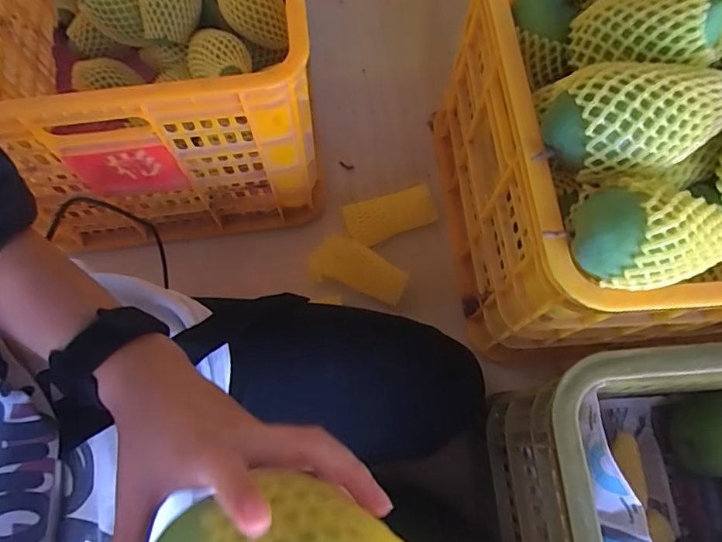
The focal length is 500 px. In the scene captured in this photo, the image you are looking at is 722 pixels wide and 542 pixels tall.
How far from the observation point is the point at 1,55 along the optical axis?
632 mm

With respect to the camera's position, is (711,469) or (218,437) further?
(711,469)

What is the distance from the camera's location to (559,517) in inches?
14.89

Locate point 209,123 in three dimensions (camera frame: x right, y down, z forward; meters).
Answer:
(-0.145, -0.141, 0.479)

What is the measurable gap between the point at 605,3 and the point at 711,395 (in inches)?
17.18

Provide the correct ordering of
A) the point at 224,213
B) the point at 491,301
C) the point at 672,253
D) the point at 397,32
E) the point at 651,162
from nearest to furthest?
the point at 672,253 → the point at 651,162 → the point at 491,301 → the point at 224,213 → the point at 397,32

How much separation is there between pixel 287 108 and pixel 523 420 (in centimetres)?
36.7

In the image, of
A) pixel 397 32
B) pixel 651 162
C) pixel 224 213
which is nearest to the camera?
pixel 651 162

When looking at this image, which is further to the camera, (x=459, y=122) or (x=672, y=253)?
(x=459, y=122)

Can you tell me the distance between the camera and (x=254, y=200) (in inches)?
25.45

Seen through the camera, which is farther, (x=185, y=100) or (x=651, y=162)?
(x=185, y=100)

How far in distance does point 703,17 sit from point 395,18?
2.158 feet

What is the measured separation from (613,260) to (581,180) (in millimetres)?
79

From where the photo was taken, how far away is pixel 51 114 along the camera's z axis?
43.3 centimetres

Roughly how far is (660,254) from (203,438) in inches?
12.15

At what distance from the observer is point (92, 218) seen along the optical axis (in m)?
0.628

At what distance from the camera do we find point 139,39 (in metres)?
0.689

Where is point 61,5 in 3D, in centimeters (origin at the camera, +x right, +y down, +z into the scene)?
(-43.3, -38.3, 72.3)

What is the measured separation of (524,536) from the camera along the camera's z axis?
448mm

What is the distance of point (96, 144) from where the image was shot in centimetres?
48.4

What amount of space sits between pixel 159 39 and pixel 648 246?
65.1 cm

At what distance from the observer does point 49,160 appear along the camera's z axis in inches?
19.65

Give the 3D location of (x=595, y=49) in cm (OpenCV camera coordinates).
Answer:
(19.8, -18.7, 42.2)
